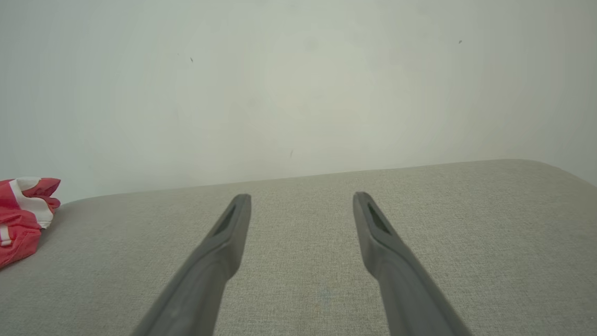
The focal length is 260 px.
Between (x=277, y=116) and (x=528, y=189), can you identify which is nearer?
(x=528, y=189)

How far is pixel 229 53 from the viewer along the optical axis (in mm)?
567

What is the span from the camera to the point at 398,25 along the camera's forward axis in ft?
1.660

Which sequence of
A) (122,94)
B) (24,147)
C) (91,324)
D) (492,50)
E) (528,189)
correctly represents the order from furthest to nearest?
(24,147) → (122,94) → (492,50) → (528,189) → (91,324)

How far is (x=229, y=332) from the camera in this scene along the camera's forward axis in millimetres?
214

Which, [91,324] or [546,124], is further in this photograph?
[546,124]

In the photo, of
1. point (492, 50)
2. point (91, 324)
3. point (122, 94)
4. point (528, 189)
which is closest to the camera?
point (91, 324)

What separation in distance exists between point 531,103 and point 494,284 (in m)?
0.516

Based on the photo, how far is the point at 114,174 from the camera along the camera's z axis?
726 millimetres

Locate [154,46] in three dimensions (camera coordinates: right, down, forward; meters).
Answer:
(-0.323, -0.273, 0.582)

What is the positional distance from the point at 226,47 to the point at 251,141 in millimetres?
212

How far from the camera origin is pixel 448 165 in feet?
1.463

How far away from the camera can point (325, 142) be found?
61.5 cm

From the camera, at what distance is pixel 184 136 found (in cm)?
65.4

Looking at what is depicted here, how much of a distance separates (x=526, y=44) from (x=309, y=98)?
45.5 centimetres

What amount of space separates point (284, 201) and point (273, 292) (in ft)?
0.543

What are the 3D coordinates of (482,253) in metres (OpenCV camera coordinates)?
(0.184, 0.086, 0.244)

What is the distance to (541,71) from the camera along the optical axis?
19.58 inches

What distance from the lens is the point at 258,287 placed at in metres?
0.249

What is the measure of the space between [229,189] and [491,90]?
1.906 ft

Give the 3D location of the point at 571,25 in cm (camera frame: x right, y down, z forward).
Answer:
(54.3, -28.5, 46.0)

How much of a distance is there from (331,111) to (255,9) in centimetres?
26.2
